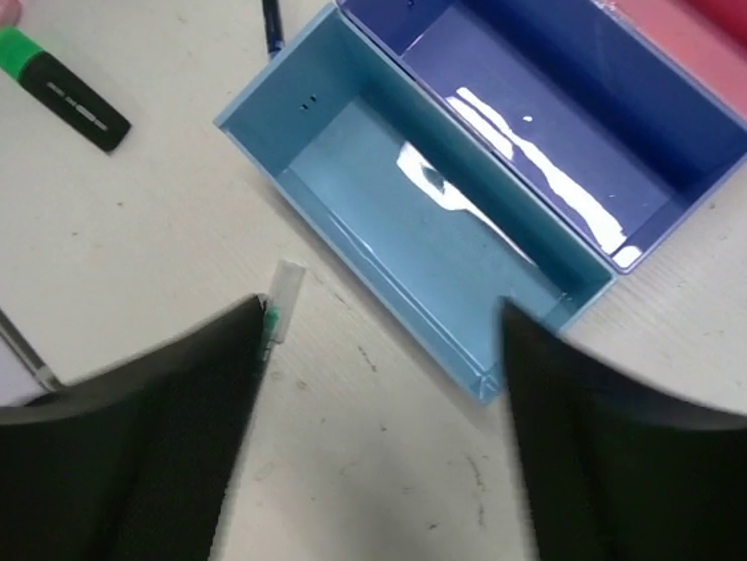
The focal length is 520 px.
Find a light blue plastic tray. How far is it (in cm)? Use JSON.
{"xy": [399, 189], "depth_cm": 28.5}
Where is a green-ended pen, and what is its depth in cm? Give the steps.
Pixel: (12, 49)
Opposite edges: (43, 104), (71, 72)
Apparent size = √((71 − 43)² + (104 − 72)²) = 43 px
Real size ≈ 2.6 cm
Distance from the camera = focal length × real size ÷ apparent size = 520 × 2.6 ÷ 43 = 31.4 cm
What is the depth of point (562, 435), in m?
0.084
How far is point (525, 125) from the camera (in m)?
0.276
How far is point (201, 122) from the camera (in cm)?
31.1
